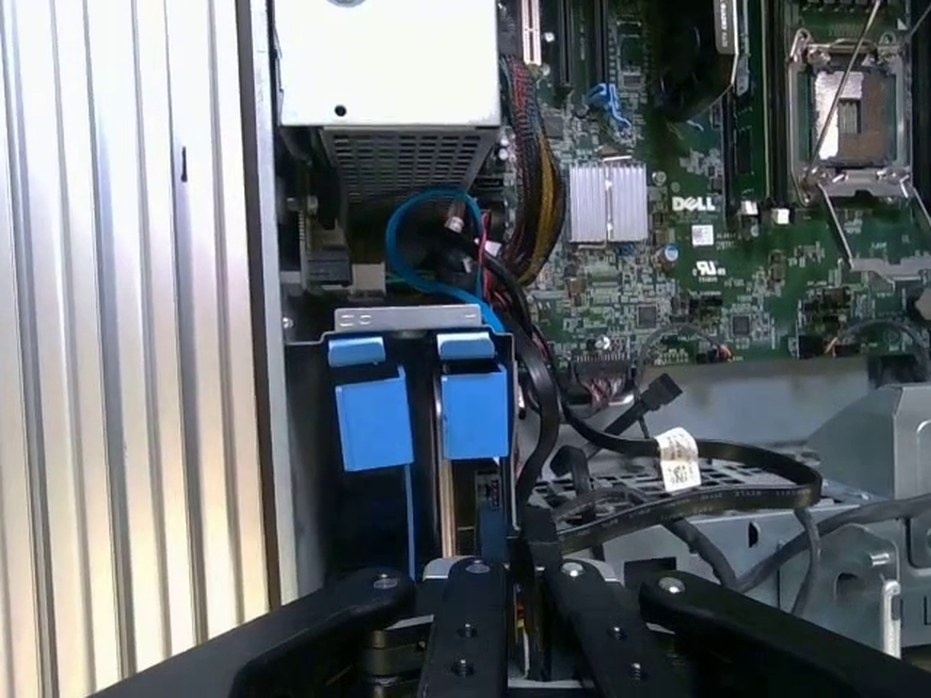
Would rotating the camera to the right push the green motherboard seen at (698, 220) further from the centre of view?
no
If each half of the frame held a separate inventory, which half's inventory, right or left, would be missing the green motherboard seen at (698, 220)?
left
